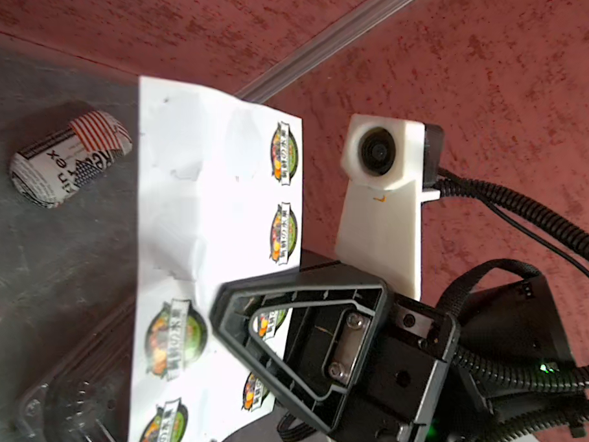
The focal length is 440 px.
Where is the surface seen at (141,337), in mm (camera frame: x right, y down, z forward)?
(-44, 31, 128)

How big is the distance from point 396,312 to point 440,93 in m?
0.607

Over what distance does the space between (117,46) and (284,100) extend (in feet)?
1.122

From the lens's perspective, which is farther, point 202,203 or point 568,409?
point 568,409

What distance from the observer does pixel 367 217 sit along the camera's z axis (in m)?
0.224

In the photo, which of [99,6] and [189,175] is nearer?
[189,175]

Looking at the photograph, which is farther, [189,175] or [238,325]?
[238,325]

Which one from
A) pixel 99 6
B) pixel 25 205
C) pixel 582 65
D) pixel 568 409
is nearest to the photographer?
pixel 568 409

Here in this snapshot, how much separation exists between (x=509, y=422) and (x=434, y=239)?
20.68 inches

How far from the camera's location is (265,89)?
33.97 inches

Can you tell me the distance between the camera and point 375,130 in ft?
0.678

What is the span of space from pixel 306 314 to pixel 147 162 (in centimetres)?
9.8

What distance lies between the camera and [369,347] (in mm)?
194

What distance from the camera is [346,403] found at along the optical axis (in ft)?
0.620

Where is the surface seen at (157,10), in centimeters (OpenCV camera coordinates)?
(-17.8, -25.8, 56.7)

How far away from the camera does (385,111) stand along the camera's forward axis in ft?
2.533

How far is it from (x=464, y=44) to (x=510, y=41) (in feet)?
0.227

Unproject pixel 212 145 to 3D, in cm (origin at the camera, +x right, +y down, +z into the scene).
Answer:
(-2.5, -2.2, 13.4)

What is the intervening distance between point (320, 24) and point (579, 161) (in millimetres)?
465

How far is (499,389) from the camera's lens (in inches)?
9.15

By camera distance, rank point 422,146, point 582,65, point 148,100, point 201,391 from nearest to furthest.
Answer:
point 148,100 → point 201,391 → point 422,146 → point 582,65

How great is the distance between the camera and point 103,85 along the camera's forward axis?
0.592 m

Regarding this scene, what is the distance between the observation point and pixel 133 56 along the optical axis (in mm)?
641
